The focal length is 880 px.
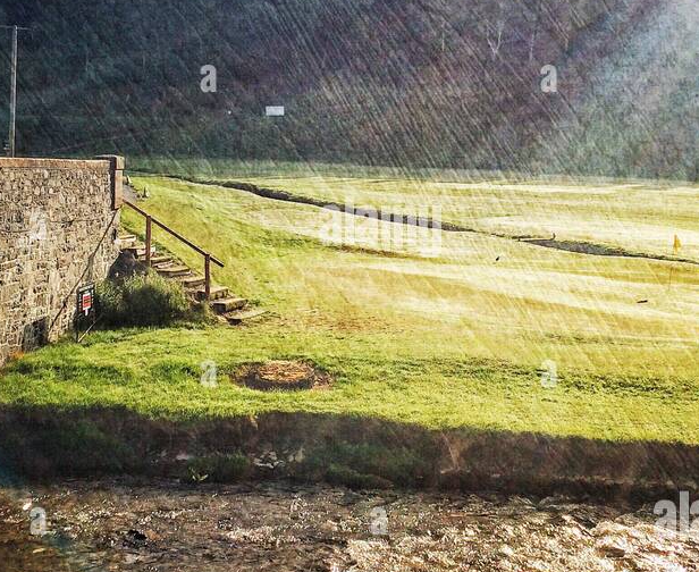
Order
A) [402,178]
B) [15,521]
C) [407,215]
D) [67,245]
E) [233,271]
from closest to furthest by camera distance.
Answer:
1. [15,521]
2. [67,245]
3. [233,271]
4. [407,215]
5. [402,178]

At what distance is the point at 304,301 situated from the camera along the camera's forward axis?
25.9 m

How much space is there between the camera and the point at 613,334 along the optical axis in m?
22.9

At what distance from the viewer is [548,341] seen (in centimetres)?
2236

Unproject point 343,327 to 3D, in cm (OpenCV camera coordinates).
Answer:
(-15, 110, 2343)

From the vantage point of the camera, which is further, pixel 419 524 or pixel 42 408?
pixel 42 408

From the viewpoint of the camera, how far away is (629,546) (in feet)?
47.2

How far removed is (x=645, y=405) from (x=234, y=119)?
63.6 meters

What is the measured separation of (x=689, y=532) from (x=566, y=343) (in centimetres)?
775

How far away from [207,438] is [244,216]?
19.6 meters

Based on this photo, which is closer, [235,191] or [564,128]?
[235,191]

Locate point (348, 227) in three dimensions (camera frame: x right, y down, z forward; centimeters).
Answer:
(0, -250, 3766)

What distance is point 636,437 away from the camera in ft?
56.1

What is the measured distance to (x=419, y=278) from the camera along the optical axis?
28998mm

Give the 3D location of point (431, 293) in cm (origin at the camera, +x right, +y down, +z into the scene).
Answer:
(256, 22, 2716)

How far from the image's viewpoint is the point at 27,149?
60.5 meters

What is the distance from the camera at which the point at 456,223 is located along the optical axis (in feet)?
134

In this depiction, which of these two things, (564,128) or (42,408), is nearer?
(42,408)

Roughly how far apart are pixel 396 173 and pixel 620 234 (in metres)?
26.4

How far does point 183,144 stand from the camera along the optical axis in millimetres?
67796

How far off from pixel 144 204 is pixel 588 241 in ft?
58.6

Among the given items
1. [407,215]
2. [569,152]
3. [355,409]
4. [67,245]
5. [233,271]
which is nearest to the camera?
[355,409]

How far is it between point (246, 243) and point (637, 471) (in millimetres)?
18585
